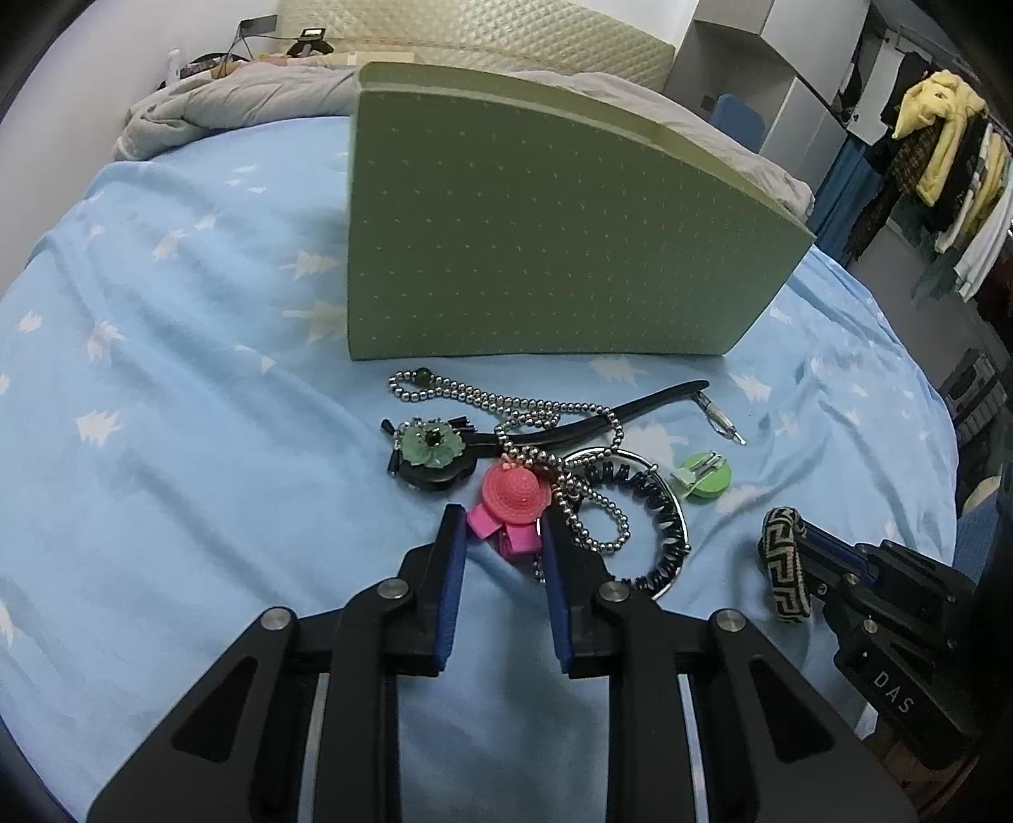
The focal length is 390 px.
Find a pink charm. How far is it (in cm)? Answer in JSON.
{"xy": [515, 496], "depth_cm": 12.4}
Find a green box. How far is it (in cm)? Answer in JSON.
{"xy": [518, 215], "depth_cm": 11.8}
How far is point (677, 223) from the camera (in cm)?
13.5
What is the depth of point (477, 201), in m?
0.110
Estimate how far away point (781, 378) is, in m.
0.239
